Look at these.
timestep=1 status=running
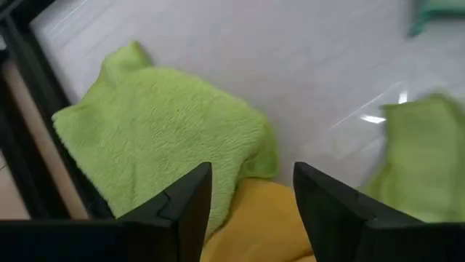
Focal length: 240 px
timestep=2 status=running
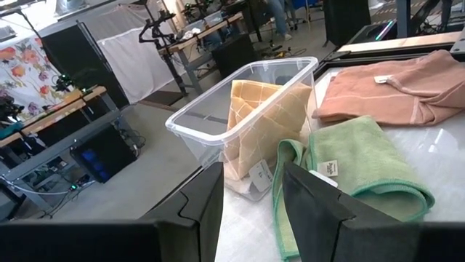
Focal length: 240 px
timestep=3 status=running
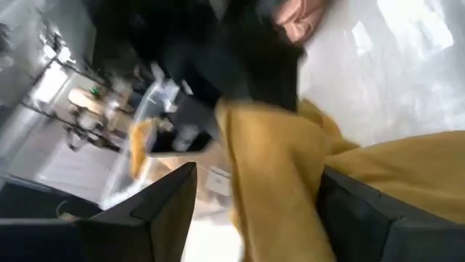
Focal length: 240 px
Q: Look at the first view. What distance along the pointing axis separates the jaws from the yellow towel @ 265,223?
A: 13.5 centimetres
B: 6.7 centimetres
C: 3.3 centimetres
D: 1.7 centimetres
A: C
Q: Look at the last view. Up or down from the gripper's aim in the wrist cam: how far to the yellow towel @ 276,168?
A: 1.2 centimetres up.
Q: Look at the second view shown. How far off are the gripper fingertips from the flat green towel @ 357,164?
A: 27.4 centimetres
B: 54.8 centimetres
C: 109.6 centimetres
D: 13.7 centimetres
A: A
